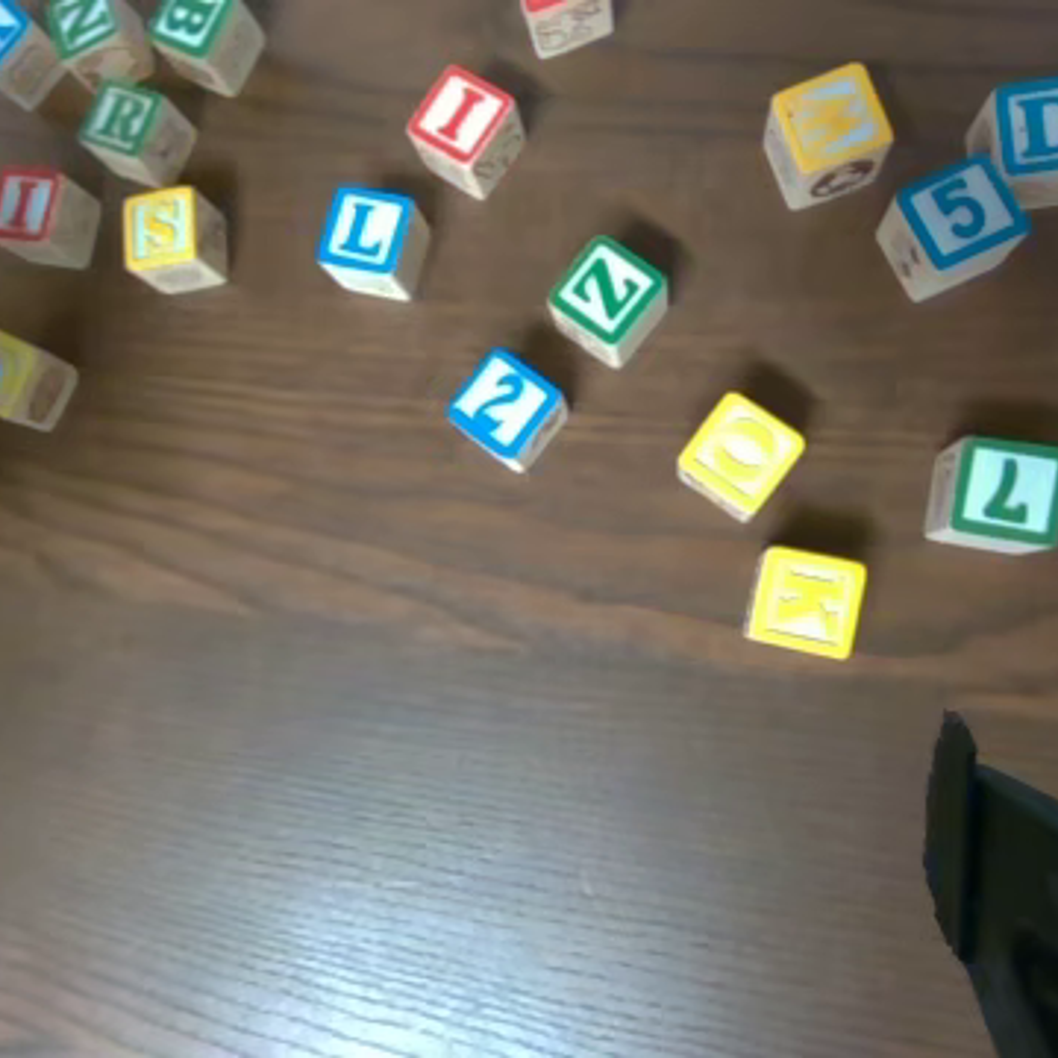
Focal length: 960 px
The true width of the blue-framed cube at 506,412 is 33 millimeters.
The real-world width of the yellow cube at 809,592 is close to 31 millimeters.
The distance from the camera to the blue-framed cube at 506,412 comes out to 325 millimeters.
